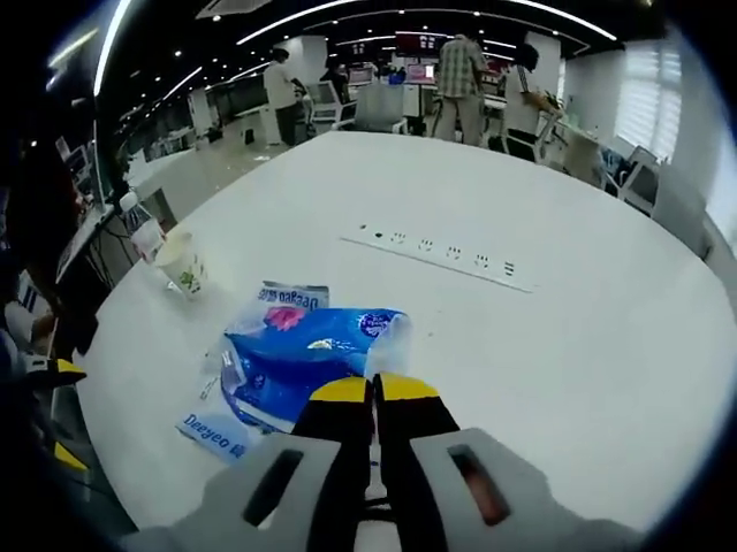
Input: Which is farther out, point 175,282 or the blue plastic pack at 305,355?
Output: point 175,282
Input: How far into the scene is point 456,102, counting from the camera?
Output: approx. 1.857 m
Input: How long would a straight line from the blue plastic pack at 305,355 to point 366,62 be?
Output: approx. 3.516 m
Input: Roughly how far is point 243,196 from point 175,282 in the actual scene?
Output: approx. 0.333 m
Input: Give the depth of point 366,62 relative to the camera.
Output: approx. 2.296 m
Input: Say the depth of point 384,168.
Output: approx. 0.556 m
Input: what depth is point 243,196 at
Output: approx. 0.518 m
